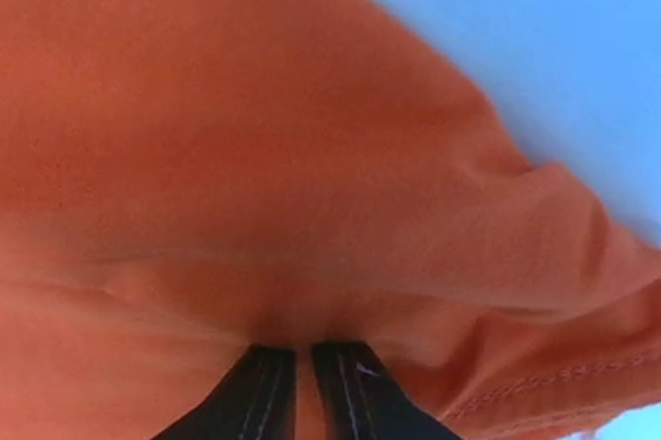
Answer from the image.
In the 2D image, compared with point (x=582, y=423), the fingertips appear higher.
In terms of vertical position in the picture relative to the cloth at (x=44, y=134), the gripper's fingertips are further down.
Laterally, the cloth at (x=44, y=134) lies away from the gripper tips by 3.3cm to the left.
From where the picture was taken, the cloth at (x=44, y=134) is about 10.5cm away.
